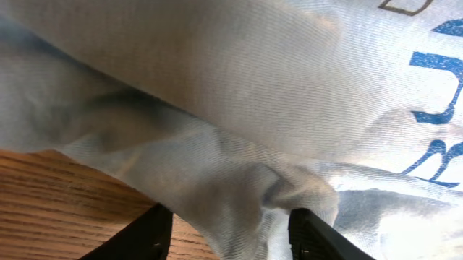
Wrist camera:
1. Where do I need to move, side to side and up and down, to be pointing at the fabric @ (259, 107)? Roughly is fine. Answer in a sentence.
Slide 10 mm to the right and 46 mm up.
